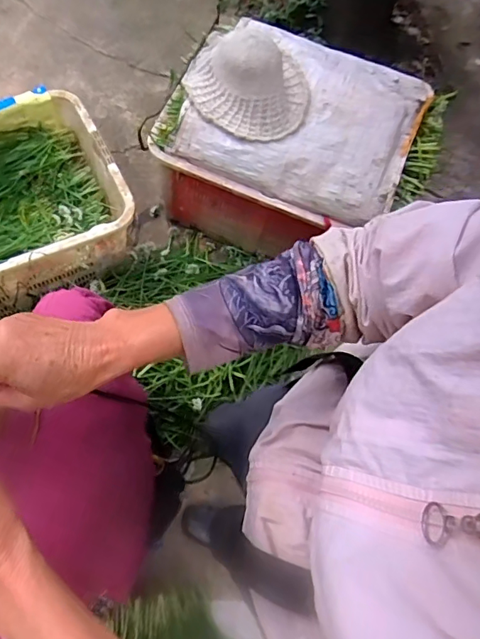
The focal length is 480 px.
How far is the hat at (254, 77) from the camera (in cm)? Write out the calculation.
Edge pixels: (207, 48), (294, 132)
True span ≈ 27.6 cm
Apparent span = √((294 - 207)² + (132 - 48)²) = 121 px
Depth = focal length × true span / apparent span = 480 × 27.6 / 121 = 109.5 cm
